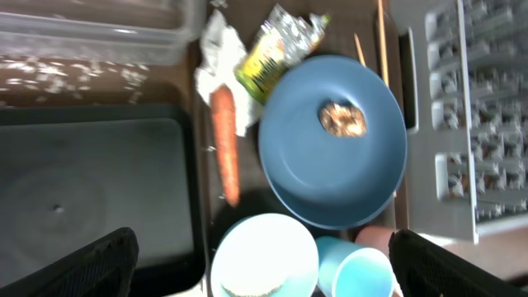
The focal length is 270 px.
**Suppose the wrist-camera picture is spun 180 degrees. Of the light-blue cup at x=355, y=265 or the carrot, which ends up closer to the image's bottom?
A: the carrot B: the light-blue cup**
A

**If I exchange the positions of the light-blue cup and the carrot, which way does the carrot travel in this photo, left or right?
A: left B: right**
B

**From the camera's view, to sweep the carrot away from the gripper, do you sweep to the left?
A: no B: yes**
B

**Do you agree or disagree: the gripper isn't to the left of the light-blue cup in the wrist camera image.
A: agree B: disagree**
B

